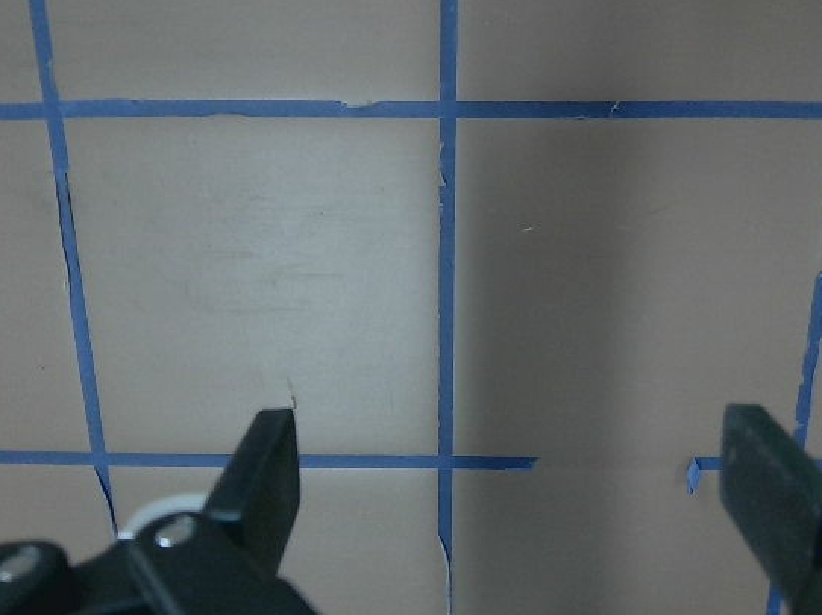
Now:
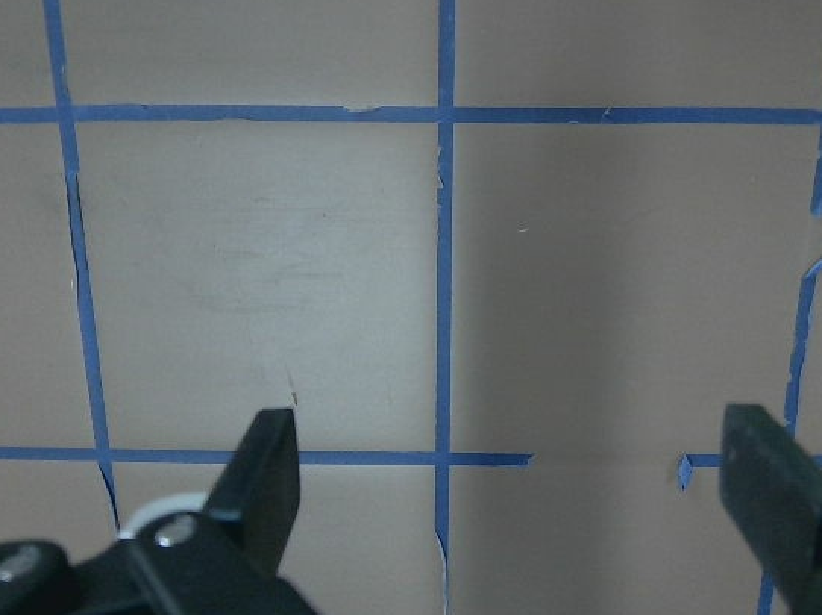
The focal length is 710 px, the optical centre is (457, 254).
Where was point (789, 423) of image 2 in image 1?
[801, 425]
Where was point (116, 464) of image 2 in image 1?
[112, 468]
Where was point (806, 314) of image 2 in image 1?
[820, 314]
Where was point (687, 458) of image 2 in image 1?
[696, 461]
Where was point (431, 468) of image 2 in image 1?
[434, 472]
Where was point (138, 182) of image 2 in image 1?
[130, 181]
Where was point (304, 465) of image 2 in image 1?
[304, 468]
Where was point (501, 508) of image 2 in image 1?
[505, 511]
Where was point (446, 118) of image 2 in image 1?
[448, 114]
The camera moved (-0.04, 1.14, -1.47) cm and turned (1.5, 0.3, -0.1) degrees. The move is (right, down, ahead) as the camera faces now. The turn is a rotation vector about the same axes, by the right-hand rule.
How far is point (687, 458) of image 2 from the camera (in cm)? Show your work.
Match in image 1: (696, 461)
Lens distortion: small
With the camera's turn undone = (696, 461) rotated by (-1.5, -0.3, 0.1) degrees = (693, 481)
Shift in y = 481 - 458 = 23 px
Pixels from centre = 481 - 254 = 227 px
Depth = (focal length × move down - pixels from centre × move ahead) / shift = (710 × 1.14 - 227 × (-1.47)) / 23 = (809.4 - (-333.69)) / 23 = 1143.09 / 23 = 49.7 cm
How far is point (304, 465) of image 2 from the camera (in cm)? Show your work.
Match in image 1: (304, 468)
Lens distortion: small
With the camera's turn undone = (304, 468) rotated by (-1.5, -0.3, 0.1) degrees = (298, 488)
Shift in y = 488 - 465 = 23 px
Pixels from centre = 488 - 254 = 234 px
Depth = (focal length × move down - pixels from centre × move ahead) / shift = (710 × 1.14 - 234 × (-1.47)) / 23 = (809.4 - (-343.98)) / 23 = 1153.38 / 23 = 50.1 cm
